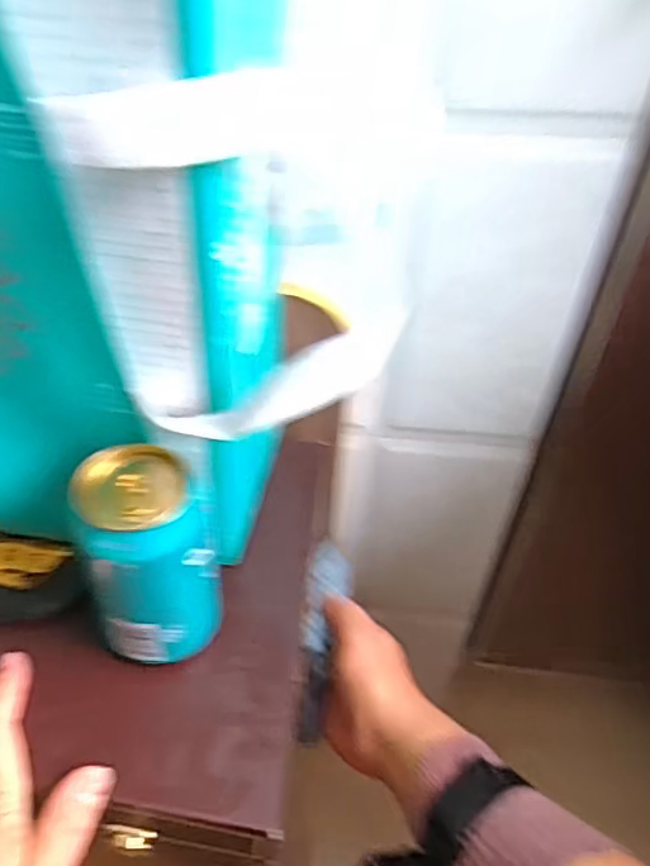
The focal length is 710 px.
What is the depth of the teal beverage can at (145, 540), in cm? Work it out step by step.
Opposite edges: (115, 445), (180, 661)
Real span ≈ 11.6 cm
Span in pixels = √((180 - 115)² + (661 - 445)²) = 226 px
Depth = focal length × real span / span in pixels = 710 × 11.6 / 226 = 36.4 cm
